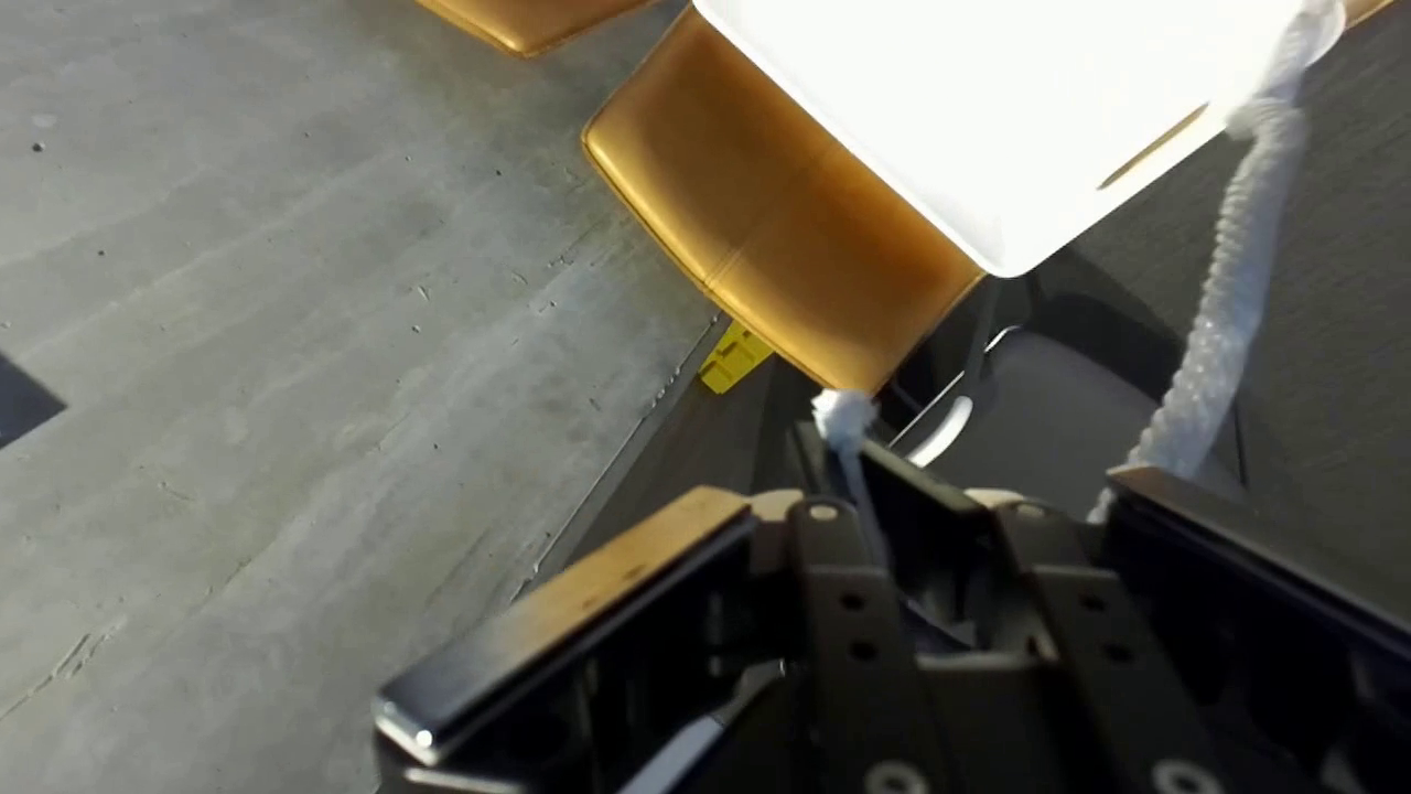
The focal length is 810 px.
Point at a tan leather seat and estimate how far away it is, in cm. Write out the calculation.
Position in the image: (786, 229)
Opposite edges: (625, 84), (914, 346)
Size in the image = √((914 - 625)² + (346 - 84)²) = 390 px
True size ≈ 37.1 cm
Distance = focal length × true size / size in the image = 810 × 37.1 / 390 = 77.1 cm
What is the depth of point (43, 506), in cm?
45.3
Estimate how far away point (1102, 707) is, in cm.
7.8
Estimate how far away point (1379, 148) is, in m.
1.30
